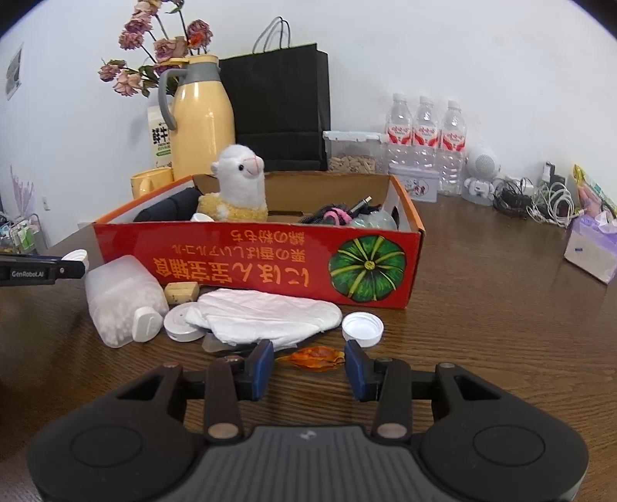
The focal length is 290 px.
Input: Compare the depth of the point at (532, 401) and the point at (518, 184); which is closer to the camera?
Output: The point at (532, 401), I think.
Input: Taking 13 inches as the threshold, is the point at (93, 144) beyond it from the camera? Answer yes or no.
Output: Yes
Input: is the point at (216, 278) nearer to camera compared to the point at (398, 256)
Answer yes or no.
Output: No
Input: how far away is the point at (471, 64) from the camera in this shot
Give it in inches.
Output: Roughly 17.5 inches.
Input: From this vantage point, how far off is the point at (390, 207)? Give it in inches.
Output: The point at (390, 207) sits about 14.1 inches away.
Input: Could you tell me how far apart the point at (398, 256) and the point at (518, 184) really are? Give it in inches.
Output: Roughly 21.0 inches in a straight line.
